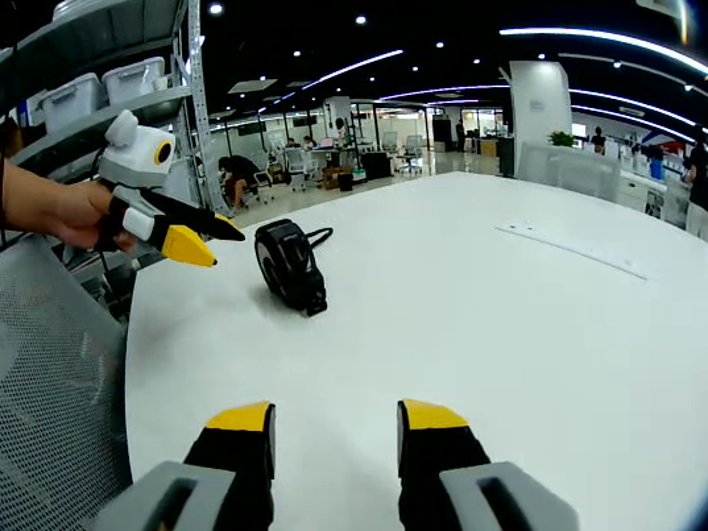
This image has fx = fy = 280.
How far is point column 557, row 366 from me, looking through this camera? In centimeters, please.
About 17.0 centimeters from the camera.
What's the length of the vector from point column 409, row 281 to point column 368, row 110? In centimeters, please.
Approximately 585.6 centimeters.
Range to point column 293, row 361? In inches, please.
That's 8.6 inches.
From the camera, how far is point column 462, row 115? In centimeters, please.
Roughly 515.0 centimeters.
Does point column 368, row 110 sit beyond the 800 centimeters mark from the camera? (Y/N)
N
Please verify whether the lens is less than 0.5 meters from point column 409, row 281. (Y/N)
Y
